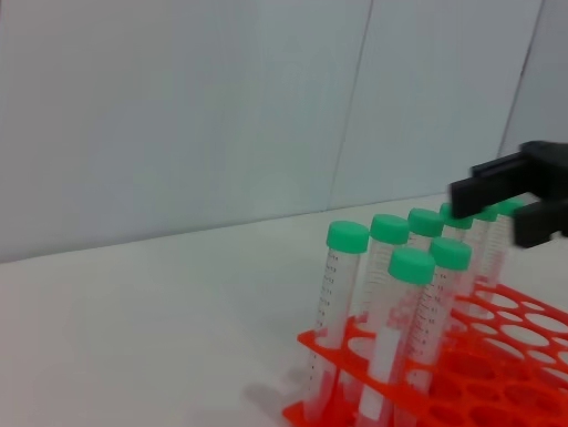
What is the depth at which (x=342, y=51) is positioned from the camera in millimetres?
688

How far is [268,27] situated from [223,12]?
5.6cm

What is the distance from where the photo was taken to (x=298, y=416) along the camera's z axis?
37.2 cm

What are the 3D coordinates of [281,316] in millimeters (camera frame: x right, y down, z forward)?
(-2, 76, 501)

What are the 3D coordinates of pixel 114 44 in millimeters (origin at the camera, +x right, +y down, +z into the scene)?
(-127, -126, 502)

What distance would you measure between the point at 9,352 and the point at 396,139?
543 millimetres

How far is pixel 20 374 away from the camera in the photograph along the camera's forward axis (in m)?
0.374

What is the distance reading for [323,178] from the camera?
743 millimetres

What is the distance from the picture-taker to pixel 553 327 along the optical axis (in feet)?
1.595

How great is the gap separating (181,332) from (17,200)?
0.161m

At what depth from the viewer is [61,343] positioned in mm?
411

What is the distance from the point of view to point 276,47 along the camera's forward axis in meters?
0.620

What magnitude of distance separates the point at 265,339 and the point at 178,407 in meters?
0.102

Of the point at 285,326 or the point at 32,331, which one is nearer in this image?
the point at 32,331

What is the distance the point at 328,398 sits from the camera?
14.47 inches

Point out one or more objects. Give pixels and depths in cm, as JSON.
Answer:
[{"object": "rack", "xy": [540, 374], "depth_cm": 37.7}]

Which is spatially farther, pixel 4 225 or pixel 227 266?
pixel 227 266

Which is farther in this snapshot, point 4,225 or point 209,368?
point 4,225
